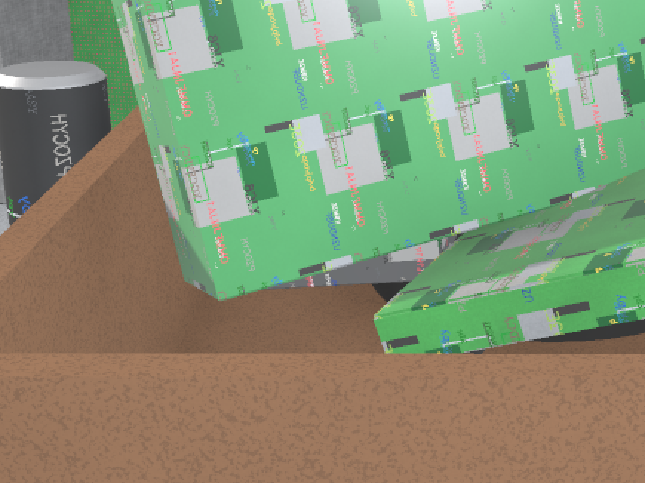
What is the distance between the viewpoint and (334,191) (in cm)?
41.9

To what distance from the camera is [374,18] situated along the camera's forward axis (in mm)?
418

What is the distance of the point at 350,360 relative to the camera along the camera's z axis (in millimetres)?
287

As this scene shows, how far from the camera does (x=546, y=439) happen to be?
280 millimetres

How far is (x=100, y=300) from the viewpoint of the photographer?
0.452 m

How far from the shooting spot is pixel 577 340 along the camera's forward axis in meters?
0.584

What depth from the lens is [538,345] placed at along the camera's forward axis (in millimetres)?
582
